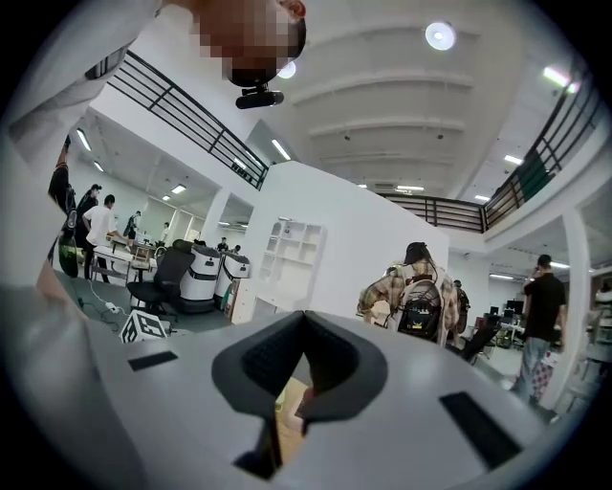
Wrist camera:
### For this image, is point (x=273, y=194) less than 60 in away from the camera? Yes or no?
No.

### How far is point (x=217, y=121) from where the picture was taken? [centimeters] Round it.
Roughly 243 cm.

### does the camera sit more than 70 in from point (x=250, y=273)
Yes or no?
Yes.

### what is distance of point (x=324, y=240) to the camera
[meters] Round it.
Roughly 2.41 m.

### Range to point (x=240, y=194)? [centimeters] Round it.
Roughly 335 cm.

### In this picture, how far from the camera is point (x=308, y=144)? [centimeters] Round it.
Roughly 536 cm.

